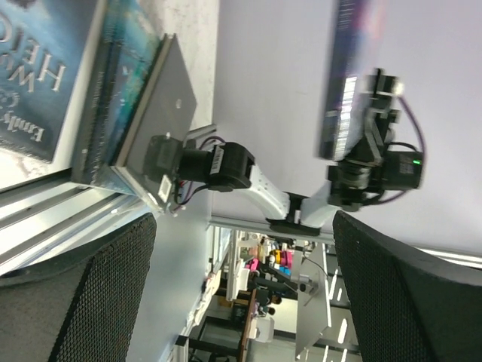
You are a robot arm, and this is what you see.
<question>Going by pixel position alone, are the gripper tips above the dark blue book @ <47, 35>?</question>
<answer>No.</answer>
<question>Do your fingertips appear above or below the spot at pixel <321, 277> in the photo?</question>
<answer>Above.</answer>
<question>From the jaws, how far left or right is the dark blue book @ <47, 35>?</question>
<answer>Left by 15.3 cm.</answer>
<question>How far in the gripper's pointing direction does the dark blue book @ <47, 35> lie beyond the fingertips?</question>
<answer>15.5 cm.</answer>
